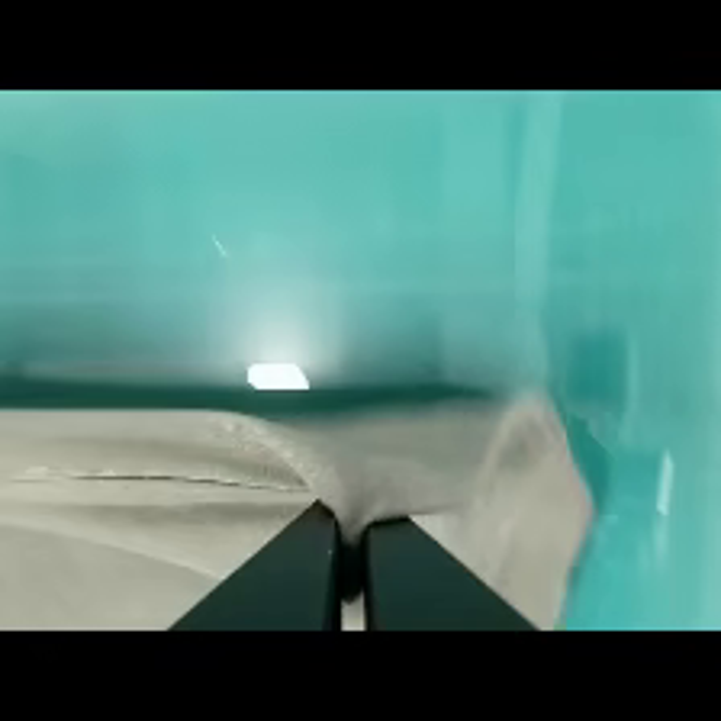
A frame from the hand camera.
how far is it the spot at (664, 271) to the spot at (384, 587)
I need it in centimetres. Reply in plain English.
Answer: About 22 cm.
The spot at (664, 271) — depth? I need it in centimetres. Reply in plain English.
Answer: The camera is 29 cm from the spot at (664, 271).
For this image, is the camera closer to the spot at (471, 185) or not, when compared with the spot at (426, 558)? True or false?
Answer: False
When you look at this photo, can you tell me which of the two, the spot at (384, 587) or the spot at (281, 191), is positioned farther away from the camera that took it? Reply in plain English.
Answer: It would be the spot at (281, 191).
